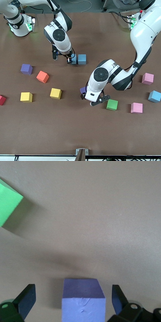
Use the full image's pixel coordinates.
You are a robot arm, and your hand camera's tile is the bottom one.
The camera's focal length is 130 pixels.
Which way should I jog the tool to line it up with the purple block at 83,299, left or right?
right
